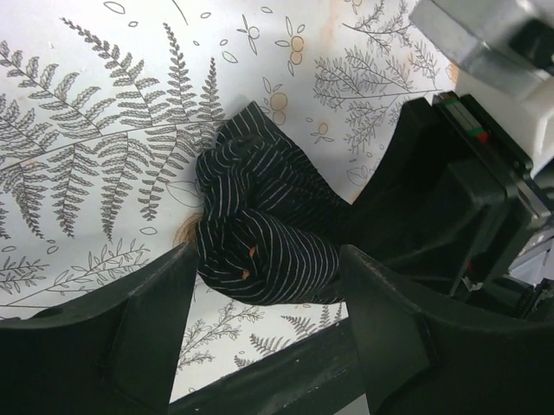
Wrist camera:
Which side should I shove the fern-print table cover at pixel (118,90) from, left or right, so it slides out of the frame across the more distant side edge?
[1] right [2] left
[2]
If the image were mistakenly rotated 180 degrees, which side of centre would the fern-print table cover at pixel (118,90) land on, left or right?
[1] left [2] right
[2]
